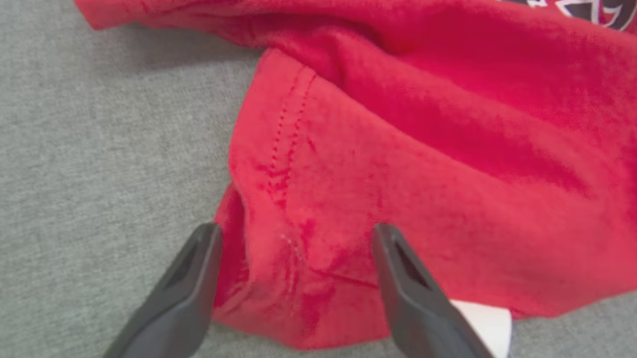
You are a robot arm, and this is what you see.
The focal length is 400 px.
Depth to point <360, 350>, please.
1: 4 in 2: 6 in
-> 1: 4 in
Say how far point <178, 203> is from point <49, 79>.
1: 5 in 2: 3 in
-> 2: 3 in
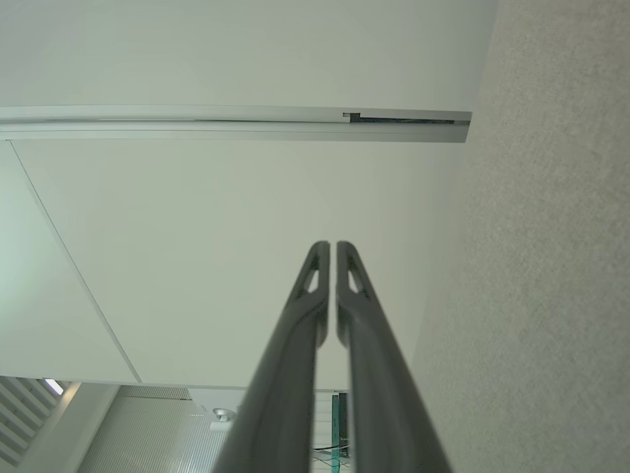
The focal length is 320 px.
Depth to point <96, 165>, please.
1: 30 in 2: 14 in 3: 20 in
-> 1: 30 in
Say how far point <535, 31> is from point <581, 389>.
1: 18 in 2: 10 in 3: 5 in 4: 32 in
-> 2: 10 in
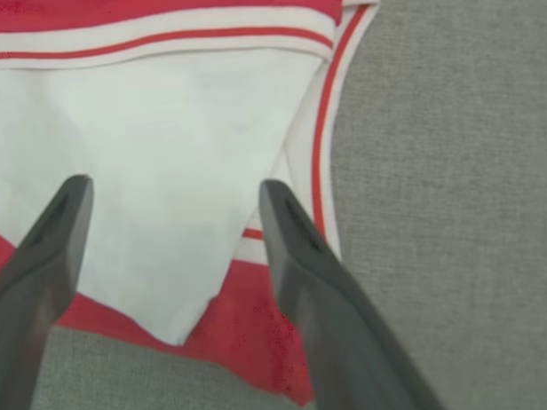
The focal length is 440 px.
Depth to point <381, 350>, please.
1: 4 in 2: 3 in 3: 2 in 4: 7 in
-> 2: 3 in
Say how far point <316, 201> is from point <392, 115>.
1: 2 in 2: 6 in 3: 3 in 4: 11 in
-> 1: 2 in
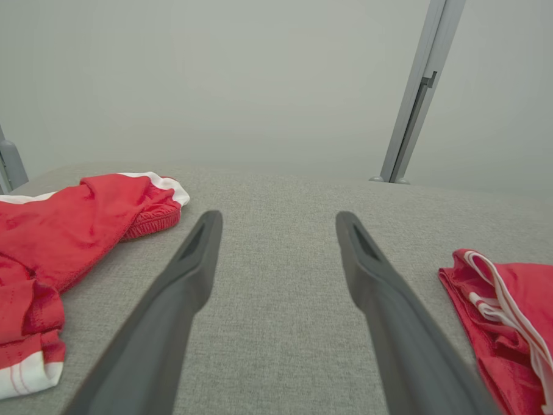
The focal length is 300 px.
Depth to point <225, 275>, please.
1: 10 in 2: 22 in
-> 1: 10 in
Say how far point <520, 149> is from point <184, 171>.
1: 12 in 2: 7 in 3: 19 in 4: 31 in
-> 4: 31 in
